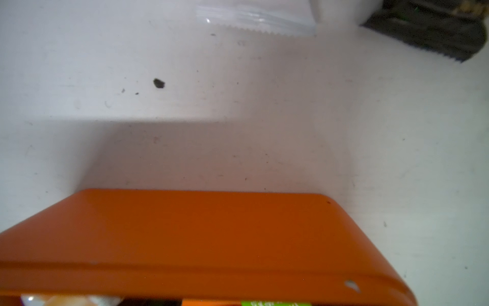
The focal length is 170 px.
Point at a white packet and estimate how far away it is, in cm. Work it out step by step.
Location: (286, 17)
Edges: (197, 17), (314, 17)
Size in pixels = 314 - 197 = 117 px
True size: about 5.7 cm
Depth = focal length * true size / size in pixels = 170 * 5.7 / 117 = 8.3 cm
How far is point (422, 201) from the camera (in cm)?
10.6
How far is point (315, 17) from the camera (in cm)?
8.4
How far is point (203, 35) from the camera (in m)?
0.085
